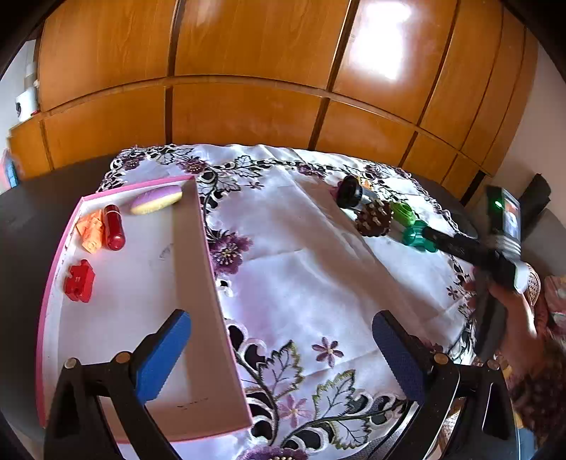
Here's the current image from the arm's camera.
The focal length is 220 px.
- the pink tray at pixel (198, 248) camera depth: 229mm.
- distance from camera to the white flowered tablecloth at pixel (301, 276): 235mm.
- sensor-to-wooden wardrobe at pixel (248, 106) distance: 430mm.
- the red cylinder at pixel (114, 226) z-depth: 198mm.
